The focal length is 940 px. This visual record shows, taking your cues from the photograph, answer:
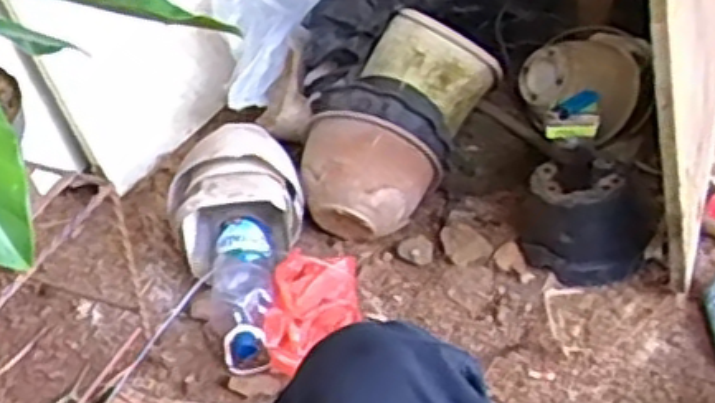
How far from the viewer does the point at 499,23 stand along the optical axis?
5.130 feet

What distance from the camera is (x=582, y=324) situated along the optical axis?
1.212 m

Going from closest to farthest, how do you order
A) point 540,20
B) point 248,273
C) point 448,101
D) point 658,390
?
point 658,390 → point 248,273 → point 448,101 → point 540,20

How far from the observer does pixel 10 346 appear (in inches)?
51.87

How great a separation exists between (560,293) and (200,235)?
0.509 metres

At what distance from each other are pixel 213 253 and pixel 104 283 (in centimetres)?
18.9

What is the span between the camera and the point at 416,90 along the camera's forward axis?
4.654 feet

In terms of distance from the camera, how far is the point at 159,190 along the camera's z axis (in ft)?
5.088

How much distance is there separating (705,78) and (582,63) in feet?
0.578

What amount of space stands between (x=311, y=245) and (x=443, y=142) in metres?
0.259

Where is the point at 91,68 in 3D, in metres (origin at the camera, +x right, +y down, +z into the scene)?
(-0.443, -0.222, 1.549)

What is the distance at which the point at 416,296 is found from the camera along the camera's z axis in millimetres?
1315

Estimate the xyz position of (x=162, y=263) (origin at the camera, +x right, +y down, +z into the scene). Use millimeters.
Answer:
(-297, 94, 1417)

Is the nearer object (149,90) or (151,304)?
(151,304)

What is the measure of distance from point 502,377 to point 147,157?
31.80 inches

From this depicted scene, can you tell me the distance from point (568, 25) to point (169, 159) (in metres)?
0.716

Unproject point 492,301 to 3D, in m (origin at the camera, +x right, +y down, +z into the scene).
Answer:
(0.184, 0.136, 1.279)

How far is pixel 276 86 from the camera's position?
162.1cm

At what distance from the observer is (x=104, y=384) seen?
4.055 ft

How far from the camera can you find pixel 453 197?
150.7 centimetres

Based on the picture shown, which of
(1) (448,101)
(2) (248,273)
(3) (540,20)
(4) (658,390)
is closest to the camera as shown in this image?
(4) (658,390)

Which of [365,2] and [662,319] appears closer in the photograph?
[662,319]
